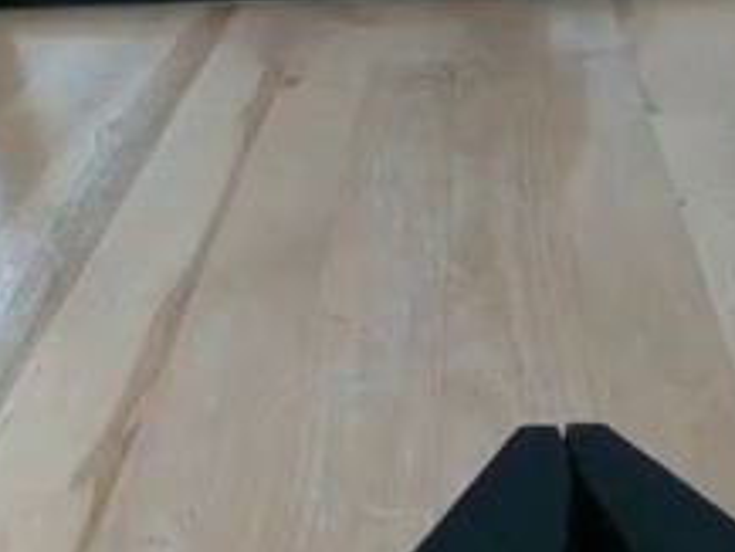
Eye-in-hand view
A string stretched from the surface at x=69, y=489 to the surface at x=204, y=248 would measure 13.9 centimeters.
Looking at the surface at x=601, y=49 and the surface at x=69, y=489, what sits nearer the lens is the surface at x=69, y=489.
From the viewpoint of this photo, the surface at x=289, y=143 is 52.0 centimeters away.
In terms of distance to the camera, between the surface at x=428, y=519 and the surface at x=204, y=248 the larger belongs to the surface at x=204, y=248.
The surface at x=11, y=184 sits 50.3 centimeters from the camera.
